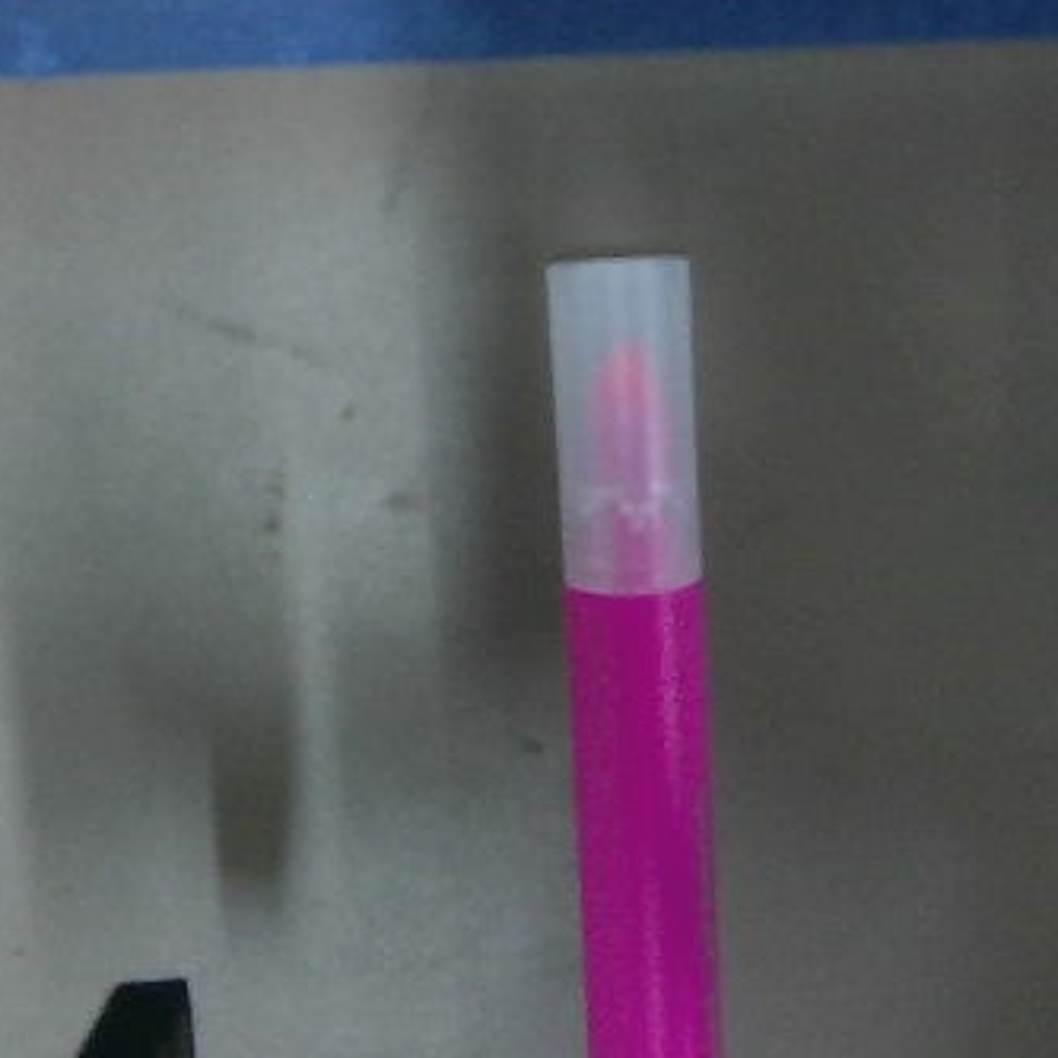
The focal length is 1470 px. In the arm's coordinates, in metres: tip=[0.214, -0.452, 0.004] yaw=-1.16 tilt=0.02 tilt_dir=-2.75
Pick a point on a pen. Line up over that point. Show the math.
Pen: pixel (621, 306)
Going straight down, the gripper lands at: (629, 978)
Error right in the image: about 0.000 m
Error up in the image: about 0.077 m
Image right, in the arm's axes = (cos(yaw), sin(yaw)) = (cos(-1.16), sin(-1.16)) = (0.399, -0.917)
Image up, in the arm's axes = (-sin(yaw), cos(yaw)) = (0.917, 0.399)
Move = error right * image right + error up * image up = 0.000 * (0.399, -0.917) + 0.077 * (0.917, 0.399) = (0.071, 0.031) m
Goal = tip + move = (0.214, -0.452) + (0.071, 0.031) = (0.285, -0.421) m
Length of the move = sqrt(0.071^2 + 0.031^2) = 0.077 m
Already lined up (within 0.02 m)? 0.077 >= 0.02, so no
